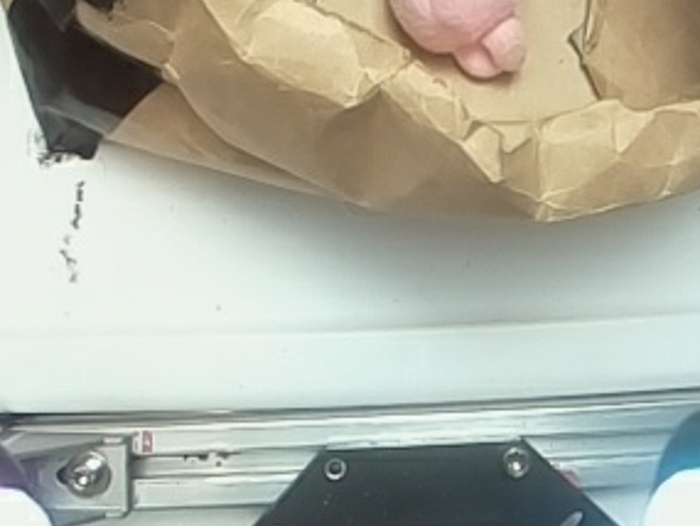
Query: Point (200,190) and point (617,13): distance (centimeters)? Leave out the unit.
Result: 18.0
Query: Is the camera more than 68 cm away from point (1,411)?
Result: Nope.
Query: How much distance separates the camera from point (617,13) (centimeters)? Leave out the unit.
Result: 31.3
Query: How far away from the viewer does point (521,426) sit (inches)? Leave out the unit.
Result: 13.1
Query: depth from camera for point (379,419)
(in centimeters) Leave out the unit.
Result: 33.4
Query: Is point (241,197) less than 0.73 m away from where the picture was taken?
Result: Yep.
